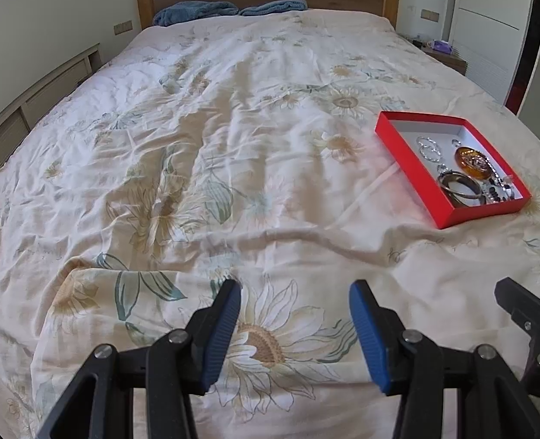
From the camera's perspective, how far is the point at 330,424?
6.01 inches

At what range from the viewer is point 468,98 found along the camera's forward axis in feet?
1.63

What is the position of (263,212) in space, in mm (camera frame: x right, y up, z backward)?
(-7, 8, -309)

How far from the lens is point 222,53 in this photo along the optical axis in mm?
787

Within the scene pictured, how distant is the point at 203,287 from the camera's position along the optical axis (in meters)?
0.24

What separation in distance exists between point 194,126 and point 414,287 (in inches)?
16.17

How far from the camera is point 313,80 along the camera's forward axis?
1.824ft

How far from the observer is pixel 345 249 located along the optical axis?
0.843ft

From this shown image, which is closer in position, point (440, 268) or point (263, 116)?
point (440, 268)

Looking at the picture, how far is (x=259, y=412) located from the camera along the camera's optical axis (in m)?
0.16

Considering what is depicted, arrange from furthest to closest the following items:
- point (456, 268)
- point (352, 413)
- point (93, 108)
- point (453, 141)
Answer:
1. point (93, 108)
2. point (453, 141)
3. point (456, 268)
4. point (352, 413)

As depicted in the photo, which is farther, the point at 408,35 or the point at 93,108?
the point at 408,35

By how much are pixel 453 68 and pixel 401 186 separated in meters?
1.85

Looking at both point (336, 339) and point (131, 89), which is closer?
point (336, 339)

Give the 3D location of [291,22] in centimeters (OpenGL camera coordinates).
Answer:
(8.1, 99.8, -107.1)

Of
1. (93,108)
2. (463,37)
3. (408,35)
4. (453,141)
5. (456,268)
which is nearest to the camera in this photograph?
(456,268)

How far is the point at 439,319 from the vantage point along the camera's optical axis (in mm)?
196

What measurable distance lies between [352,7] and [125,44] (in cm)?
175.5

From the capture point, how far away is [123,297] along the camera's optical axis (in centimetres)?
22.0

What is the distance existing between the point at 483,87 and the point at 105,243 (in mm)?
2088

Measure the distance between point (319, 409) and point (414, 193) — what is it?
281 millimetres

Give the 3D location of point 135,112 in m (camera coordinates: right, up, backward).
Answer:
(-0.293, 0.226, -0.483)

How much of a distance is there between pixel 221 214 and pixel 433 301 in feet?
0.81
